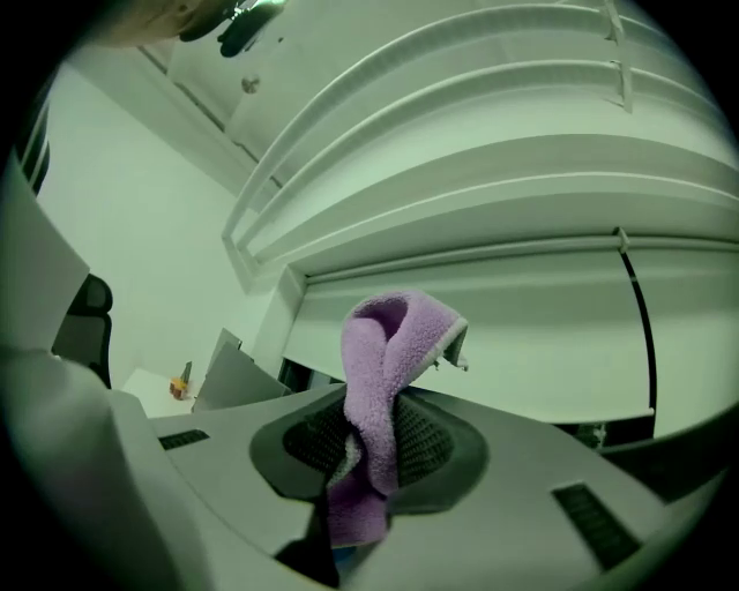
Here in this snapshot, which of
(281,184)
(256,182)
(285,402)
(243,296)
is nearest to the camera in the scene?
(285,402)

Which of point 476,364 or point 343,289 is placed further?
point 343,289

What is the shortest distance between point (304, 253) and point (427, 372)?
101.1cm

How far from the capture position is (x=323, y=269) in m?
1.17

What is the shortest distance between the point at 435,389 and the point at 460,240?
0.58 m

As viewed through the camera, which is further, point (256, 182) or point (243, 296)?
point (243, 296)

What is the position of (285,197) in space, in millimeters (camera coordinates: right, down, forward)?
(-528, -614, 927)

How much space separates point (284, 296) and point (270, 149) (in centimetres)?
91.8

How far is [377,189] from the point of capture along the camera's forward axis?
76.6 centimetres

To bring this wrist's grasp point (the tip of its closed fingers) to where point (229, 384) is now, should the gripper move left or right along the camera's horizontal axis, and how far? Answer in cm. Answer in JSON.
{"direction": "left", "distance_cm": 39.6}

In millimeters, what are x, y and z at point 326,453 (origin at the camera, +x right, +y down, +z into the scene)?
(-25, 84, 75)

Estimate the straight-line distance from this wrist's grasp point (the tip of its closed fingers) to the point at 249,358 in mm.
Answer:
451

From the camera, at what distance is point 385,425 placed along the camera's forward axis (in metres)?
0.09

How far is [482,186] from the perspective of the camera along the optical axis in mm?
535

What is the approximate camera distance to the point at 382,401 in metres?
0.09

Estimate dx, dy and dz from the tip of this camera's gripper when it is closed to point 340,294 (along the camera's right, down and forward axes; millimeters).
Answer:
(-185, -70, 943)

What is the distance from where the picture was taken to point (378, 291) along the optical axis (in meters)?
0.89

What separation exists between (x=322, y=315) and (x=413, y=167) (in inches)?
36.21

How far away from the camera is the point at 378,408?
90 mm

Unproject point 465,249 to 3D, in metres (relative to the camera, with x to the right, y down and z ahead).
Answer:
(0.391, -0.199, 0.662)

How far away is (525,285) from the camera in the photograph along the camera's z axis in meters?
0.51

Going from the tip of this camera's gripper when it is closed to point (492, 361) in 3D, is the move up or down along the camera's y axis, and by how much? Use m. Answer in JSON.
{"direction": "down", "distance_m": 0.151}

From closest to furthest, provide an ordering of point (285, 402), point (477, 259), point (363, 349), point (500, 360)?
point (285, 402) → point (363, 349) → point (500, 360) → point (477, 259)

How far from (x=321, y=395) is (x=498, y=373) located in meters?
0.58

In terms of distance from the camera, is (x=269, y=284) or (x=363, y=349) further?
(x=269, y=284)

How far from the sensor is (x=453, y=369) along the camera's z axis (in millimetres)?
534

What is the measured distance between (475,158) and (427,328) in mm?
780
